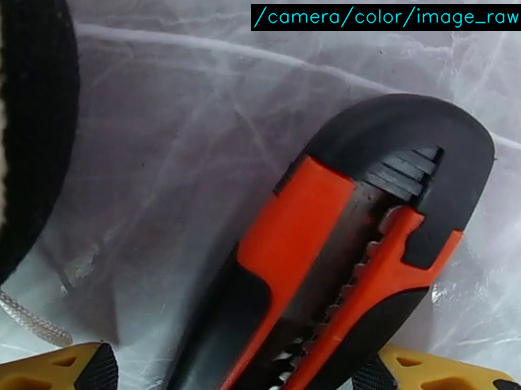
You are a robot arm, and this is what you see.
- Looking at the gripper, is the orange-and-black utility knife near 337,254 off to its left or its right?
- Right.
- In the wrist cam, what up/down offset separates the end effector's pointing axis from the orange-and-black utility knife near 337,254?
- Up 3.0 cm.
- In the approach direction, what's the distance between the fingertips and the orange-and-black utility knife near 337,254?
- 0.6 cm.
